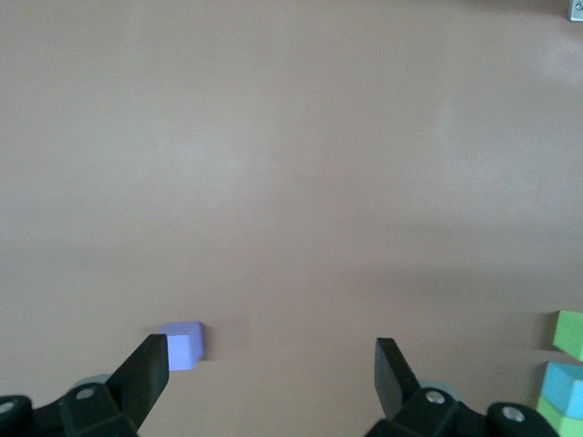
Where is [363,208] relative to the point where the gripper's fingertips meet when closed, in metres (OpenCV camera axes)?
(0.124, -0.086, 0.421)

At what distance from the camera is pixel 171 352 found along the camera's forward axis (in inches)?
22.47

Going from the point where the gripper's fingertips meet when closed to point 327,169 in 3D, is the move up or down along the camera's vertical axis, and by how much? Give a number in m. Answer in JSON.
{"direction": "up", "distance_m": 0.149}

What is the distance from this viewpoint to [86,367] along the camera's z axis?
63.7cm

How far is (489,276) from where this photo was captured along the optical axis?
23.09 inches

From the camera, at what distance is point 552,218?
0.572 metres

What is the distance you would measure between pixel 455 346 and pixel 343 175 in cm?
34.9

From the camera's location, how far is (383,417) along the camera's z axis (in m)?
0.618

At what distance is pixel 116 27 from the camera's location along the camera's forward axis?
0.574 metres

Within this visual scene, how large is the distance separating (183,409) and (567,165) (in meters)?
0.776

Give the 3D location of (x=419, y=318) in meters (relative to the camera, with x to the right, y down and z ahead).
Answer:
(0.213, 0.163, 0.598)

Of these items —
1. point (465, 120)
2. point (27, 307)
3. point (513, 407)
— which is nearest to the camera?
point (513, 407)

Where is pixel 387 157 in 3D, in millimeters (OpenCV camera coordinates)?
(152, -105, 575)

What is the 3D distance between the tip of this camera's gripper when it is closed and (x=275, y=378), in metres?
0.505

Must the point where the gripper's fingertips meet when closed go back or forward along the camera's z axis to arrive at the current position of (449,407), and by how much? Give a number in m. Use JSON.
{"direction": "back", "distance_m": 0.064}

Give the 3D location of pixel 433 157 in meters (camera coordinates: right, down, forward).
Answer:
(0.225, -0.106, 0.571)

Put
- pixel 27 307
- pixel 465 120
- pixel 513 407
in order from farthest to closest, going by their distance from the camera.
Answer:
pixel 27 307 > pixel 465 120 > pixel 513 407

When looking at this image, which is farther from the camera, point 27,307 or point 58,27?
point 27,307

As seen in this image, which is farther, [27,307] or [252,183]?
[27,307]

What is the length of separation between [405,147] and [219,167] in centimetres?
30.7

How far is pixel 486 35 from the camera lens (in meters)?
0.547

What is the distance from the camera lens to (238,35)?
1.858 feet

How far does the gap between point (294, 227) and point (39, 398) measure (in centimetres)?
57.0

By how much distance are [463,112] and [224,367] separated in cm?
59.0

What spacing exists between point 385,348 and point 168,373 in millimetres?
96

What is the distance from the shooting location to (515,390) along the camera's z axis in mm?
604
